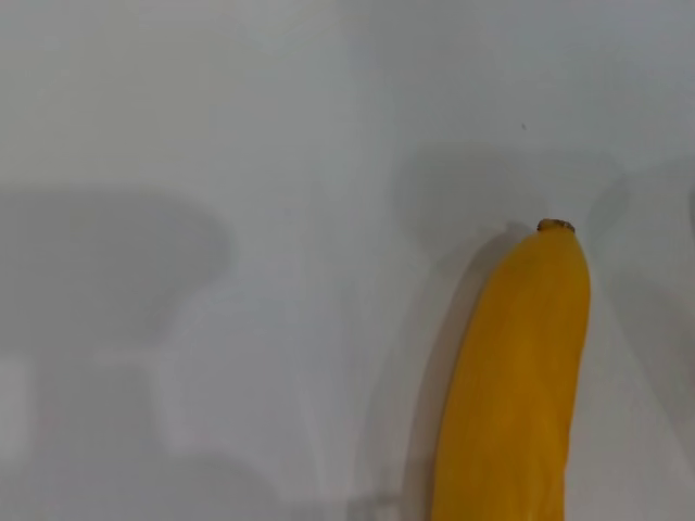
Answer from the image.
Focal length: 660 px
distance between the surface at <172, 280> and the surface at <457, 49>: 0.181 m.
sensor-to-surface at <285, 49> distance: 0.289 m.
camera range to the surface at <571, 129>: 0.337 m.
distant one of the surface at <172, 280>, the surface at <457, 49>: The surface at <457, 49>.
